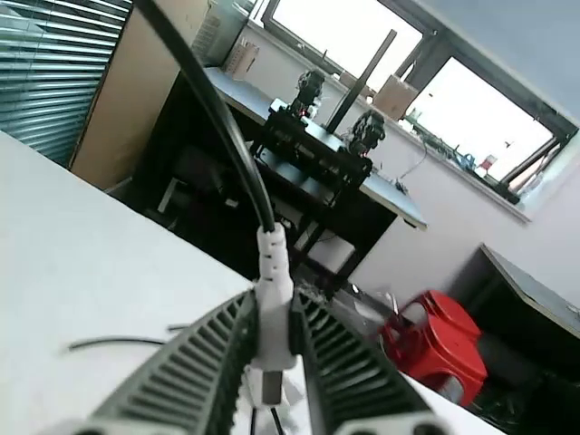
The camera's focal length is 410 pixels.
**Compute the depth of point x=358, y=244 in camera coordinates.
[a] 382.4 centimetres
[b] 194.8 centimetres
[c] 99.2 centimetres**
b

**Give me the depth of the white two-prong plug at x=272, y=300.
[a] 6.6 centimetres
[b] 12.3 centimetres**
b

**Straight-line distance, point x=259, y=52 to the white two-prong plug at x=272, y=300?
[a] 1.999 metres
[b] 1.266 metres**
a

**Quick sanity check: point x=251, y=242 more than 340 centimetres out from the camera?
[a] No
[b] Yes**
a

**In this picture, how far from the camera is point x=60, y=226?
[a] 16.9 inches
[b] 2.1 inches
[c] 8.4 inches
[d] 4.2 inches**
a

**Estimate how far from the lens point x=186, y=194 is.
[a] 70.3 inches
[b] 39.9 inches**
a

